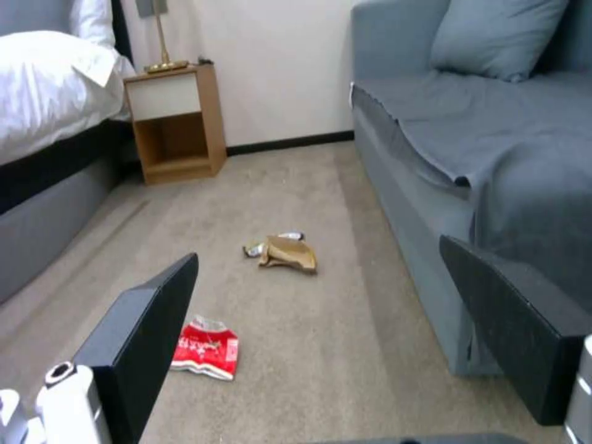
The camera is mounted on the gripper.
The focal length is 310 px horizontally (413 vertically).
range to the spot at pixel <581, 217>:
37.7 cm
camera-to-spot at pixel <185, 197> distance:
147.9 cm
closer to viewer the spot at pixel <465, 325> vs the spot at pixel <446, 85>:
The spot at pixel <465, 325>
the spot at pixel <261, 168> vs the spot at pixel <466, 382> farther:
The spot at pixel <261, 168>
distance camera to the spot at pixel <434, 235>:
55.0 cm
